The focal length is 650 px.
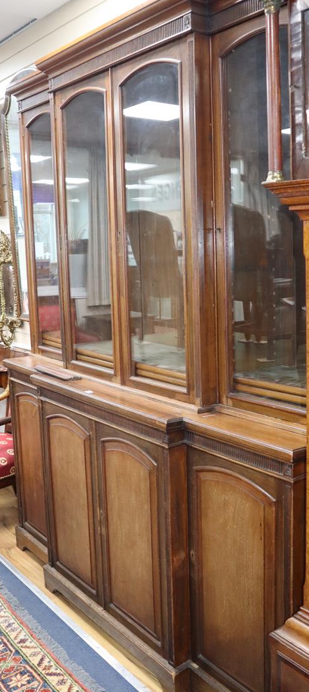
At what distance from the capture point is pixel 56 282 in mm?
2843

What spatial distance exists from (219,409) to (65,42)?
209 cm

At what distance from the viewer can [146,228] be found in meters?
2.23

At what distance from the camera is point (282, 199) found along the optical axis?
4.76 ft

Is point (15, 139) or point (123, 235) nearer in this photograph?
point (123, 235)

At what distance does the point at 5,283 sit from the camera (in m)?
3.91

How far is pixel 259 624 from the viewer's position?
183 cm

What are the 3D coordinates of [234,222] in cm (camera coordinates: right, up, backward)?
(24, 37, -194)

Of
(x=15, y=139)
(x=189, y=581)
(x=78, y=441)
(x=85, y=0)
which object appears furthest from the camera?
(x=15, y=139)

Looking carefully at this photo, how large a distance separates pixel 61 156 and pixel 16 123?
1.09 meters

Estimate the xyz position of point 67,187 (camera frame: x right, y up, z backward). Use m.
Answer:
(-0.36, 0.65, -2.66)

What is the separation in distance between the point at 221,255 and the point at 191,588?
1059 mm

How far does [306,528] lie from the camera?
1.59 m

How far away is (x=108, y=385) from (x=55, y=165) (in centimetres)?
95

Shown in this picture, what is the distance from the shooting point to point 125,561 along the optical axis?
2.31 m

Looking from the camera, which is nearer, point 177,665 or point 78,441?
point 177,665

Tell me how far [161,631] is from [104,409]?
764mm

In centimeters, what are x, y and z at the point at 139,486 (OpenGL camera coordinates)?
(-5, -47, -218)

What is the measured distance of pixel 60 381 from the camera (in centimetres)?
262

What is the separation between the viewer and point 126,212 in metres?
2.28

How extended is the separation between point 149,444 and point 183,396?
0.62 ft

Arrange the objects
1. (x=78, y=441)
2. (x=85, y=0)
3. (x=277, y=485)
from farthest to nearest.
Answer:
1. (x=85, y=0)
2. (x=78, y=441)
3. (x=277, y=485)
